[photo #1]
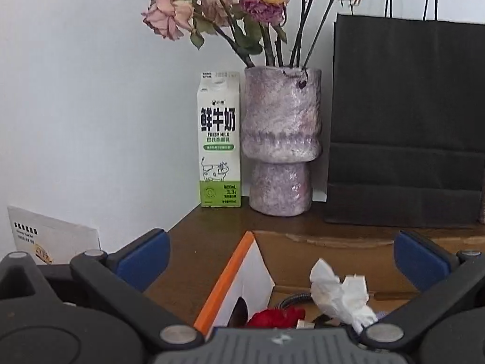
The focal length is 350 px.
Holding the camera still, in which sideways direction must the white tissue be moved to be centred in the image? left
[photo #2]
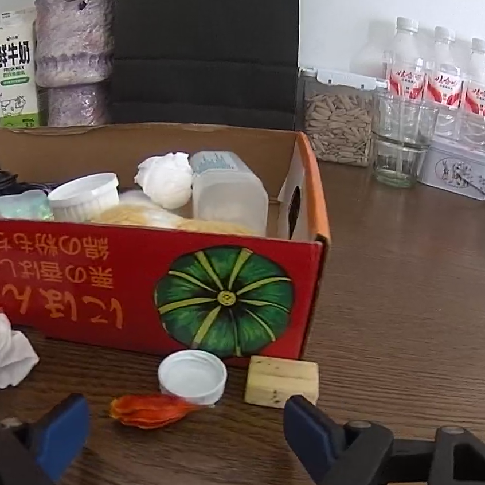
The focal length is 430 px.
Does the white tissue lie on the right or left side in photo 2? left
